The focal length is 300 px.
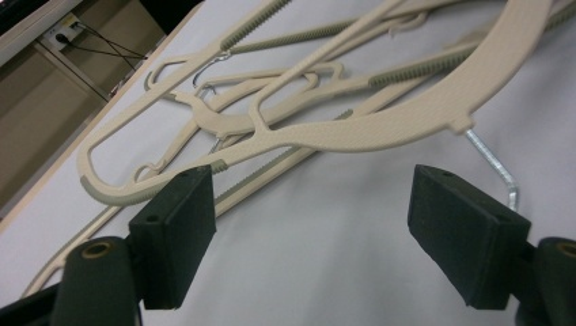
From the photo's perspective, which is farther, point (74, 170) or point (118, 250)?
point (74, 170)

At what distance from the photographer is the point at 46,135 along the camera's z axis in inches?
52.16

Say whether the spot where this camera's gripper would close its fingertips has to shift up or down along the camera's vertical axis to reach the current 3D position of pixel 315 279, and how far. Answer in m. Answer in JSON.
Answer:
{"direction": "down", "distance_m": 0.046}

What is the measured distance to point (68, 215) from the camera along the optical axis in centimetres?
26.9

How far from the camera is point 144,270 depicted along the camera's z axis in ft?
0.228

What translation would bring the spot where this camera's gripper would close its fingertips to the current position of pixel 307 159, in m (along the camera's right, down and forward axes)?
(0.002, -0.010, 0.068)

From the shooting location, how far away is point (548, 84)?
0.468 ft

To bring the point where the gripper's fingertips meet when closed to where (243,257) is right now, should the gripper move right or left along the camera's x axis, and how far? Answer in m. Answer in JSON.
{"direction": "left", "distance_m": 0.034}

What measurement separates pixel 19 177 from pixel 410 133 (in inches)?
66.37

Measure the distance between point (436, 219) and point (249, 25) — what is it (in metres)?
0.139

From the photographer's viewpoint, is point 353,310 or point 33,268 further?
point 33,268

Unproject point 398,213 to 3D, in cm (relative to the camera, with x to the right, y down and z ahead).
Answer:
(5.1, 2.4, 13.7)

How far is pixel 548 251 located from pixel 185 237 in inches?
3.27

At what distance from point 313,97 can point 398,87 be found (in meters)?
0.059

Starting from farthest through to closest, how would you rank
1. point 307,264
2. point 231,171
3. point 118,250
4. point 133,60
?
point 133,60, point 231,171, point 307,264, point 118,250

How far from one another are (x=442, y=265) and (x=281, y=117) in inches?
5.94

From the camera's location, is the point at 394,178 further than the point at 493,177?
Yes

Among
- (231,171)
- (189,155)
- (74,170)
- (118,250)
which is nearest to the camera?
(118,250)

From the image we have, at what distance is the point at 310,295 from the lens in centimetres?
13.2

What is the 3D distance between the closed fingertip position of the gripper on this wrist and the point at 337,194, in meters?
0.048

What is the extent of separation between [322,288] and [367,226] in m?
0.035

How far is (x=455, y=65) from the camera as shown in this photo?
0.548ft

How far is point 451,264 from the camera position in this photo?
7.8 centimetres

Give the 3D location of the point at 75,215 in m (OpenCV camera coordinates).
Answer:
(-0.193, 0.047, 0.264)

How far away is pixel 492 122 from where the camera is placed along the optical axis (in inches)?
5.65

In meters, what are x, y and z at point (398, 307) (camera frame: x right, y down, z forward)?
(0.043, 0.057, 0.115)

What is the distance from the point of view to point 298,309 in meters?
0.131
